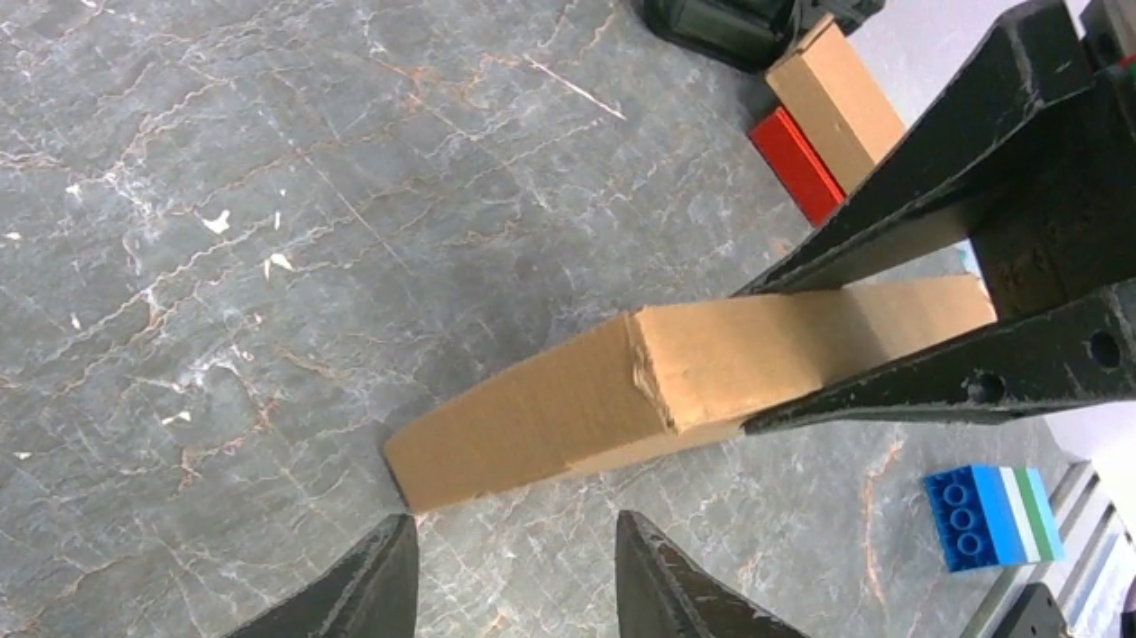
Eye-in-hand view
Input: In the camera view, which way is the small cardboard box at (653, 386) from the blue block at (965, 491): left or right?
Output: left
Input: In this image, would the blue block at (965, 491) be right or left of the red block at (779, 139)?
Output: right
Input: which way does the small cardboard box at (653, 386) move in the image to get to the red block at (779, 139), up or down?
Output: up
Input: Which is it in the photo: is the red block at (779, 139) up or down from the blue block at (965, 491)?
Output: up
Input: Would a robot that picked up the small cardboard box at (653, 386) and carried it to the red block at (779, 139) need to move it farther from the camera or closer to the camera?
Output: farther
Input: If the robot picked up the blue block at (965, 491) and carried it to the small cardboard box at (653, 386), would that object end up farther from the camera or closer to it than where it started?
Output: closer
